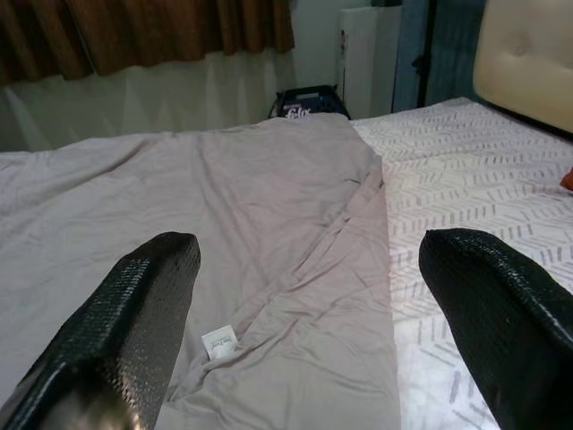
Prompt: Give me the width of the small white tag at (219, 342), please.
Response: approx. 3.6cm

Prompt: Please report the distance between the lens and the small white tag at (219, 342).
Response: approx. 40.4cm

